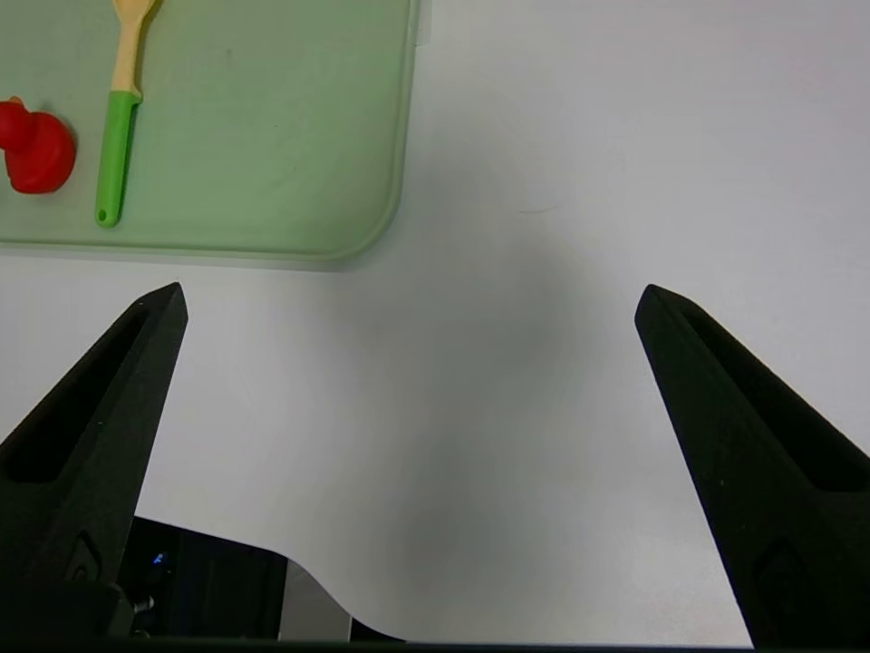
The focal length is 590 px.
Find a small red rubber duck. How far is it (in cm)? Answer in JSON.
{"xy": [29, 134], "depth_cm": 33.1}
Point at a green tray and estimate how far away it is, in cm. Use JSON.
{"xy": [275, 75], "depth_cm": 31.1}
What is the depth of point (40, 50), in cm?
37.4
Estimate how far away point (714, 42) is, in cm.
24.2
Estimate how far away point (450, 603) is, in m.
0.253
